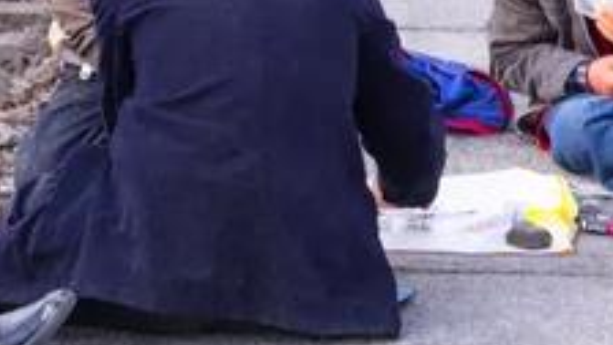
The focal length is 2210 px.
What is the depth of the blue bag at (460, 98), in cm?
641.8
